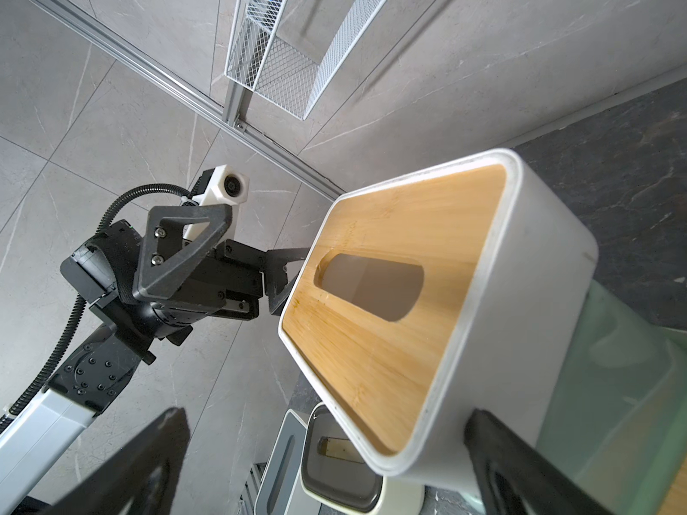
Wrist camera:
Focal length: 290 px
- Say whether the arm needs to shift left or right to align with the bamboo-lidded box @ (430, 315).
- Right, judging by the image.
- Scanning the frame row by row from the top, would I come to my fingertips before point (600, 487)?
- Yes.
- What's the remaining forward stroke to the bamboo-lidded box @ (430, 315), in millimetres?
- Around 25 millimetres forward.
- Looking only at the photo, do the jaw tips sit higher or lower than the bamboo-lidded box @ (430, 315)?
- In the photo, the jaw tips appear lower than the bamboo-lidded box @ (430, 315).
